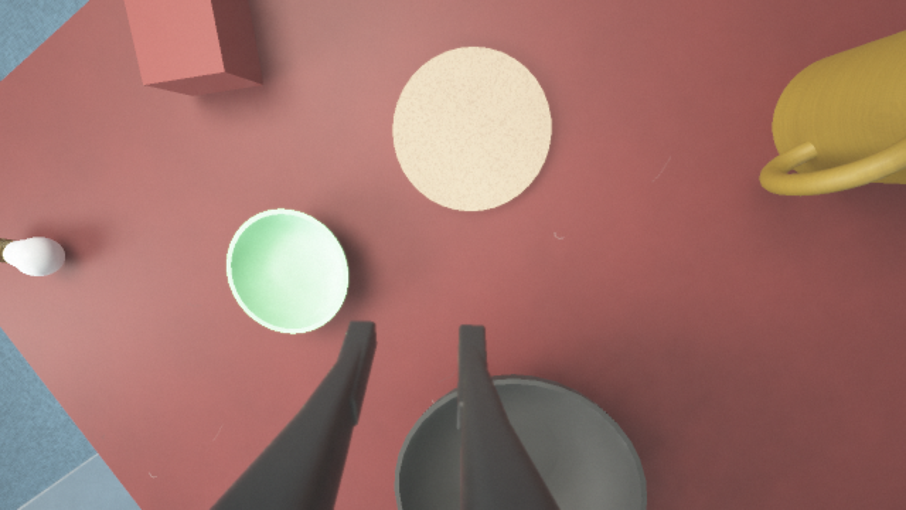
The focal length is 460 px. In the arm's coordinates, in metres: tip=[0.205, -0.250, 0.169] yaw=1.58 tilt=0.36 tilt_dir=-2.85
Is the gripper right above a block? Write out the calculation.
Block: pixel (194, 44)
Going straight down, the gripper lands at: (466, 241)
Error right in the image ≈ -0.151 m
Error up in the image ≈ 0.108 m
Image right, in the arm's axes = (cos(yaw), sin(yaw)) = (cos(1.58), sin(1.58)) = (-0.009, 1.000)
Image up, in the arm's axes = (-sin(yaw), cos(yaw)) = (-1.000, -0.009)
Move = error right × image right + error up × image up = -0.151 × (-0.009, 1.000) + 0.108 × (-1.000, -0.009) = (-0.107, -0.152) m
Goal = tip + move = (0.205, -0.250) + (-0.107, -0.152) = (0.098, -0.402) m
Distance to move = √((-0.107)² + (-0.152)²) = 0.186 m
Lined up (within 0.02 m)? 0.186 ≥ 0.02, so no
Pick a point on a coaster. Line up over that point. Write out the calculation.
Coaster: pixel (472, 129)
Going straight down, the gripper lands at: (466, 241)
Error right in the image ≈ 0.001 m
Error up in the image ≈ 0.070 m
Image right, in the arm's axes = (cos(yaw), sin(yaw)) = (cos(1.58), sin(1.58)) = (-0.009, 1.000)
Image up, in the arm's axes = (-sin(yaw), cos(yaw)) = (-1.000, -0.009)
Move = error right × image right + error up × image up = 0.001 × (-0.009, 1.000) + 0.070 × (-1.000, -0.009) = (-0.070, 0.000) m
Goal = tip + move = (0.205, -0.250) + (-0.070, 0.000) = (0.135, -0.250) m
Distance to move = √((-0.070)² + 0.000²) = 0.070 m
Lined up to begin with (within 0.02 m)? 0.070 ≥ 0.02, so no
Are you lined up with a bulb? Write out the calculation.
Bulb: pixel (33, 255)
Going straight down, the gripper lands at: (466, 241)
Error right in the image ≈ -0.289 m
Error up in the image ≈ -0.021 m
Image right, in the arm's axes = (cos(yaw), sin(yaw)) = (cos(1.58), sin(1.58)) = (-0.009, 1.000)
Image up, in the arm's axes = (-sin(yaw), cos(yaw)) = (-1.000, -0.009)
Move = error right × image right + error up × image up = -0.289 × (-0.009, 1.000) + (-0.021) × (-1.000, -0.009) = (0.024, -0.289) m
Goal = tip + move = (0.205, -0.250) + (0.024, -0.289) = (0.229, -0.539) m
Distance to move = √(0.024² + (-0.289)²) = 0.290 m
Lined up (within 0.02 m)? 0.290 ≥ 0.02, so no
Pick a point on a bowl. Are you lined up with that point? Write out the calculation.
Bowl: pixel (288, 271)
Going straight down, the gripper lands at: (466, 241)
Error right in the image ≈ -0.120 m
Error up in the image ≈ -0.026 m
Image right, in the arm's axes = (cos(yaw), sin(yaw)) = (cos(1.58), sin(1.58)) = (-0.009, 1.000)
Image up, in the arm's axes = (-sin(yaw), cos(yaw)) = (-1.000, -0.009)
Move = error right × image right + error up × image up = -0.120 × (-0.009, 1.000) + (-0.026) × (-1.000, -0.009) = (0.027, -0.120) m
Goal = tip + move = (0.205, -0.250) + (0.027, -0.120) = (0.232, -0.370) m
Distance to move = √(0.027² + (-0.120)²) = 0.123 m
Lined up (within 0.02 m)? 0.123 ≥ 0.02, so no
